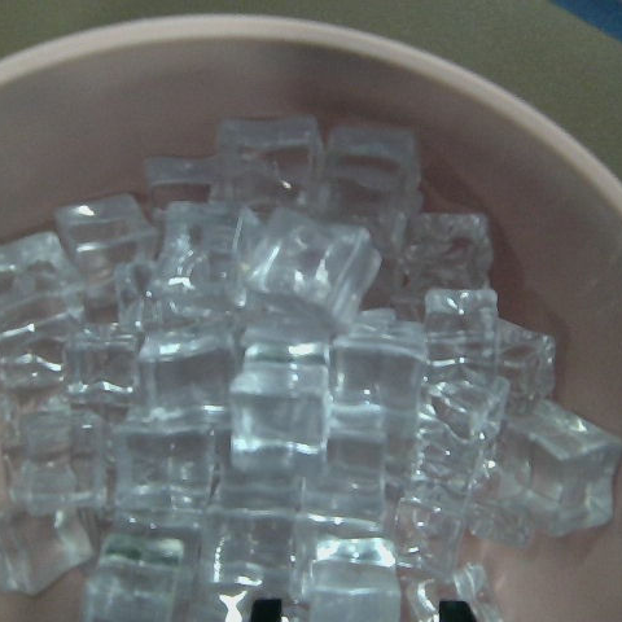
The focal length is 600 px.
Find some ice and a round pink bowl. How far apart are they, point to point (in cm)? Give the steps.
Ice: pixel (31, 550), depth ≈ 17.5 cm
Round pink bowl: pixel (55, 126), depth ≈ 12.1 cm
Offset in the image plane ≈ 11.2 cm
Depth offset = 17.5 − 12.1 = 5.4 cm
Distance = √(offset in the image plane² + depth offset²) = √(11.2² + 5.4²) = 12.4 cm
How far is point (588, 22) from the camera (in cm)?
18.7
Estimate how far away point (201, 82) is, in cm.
11.7
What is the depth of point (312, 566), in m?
0.155
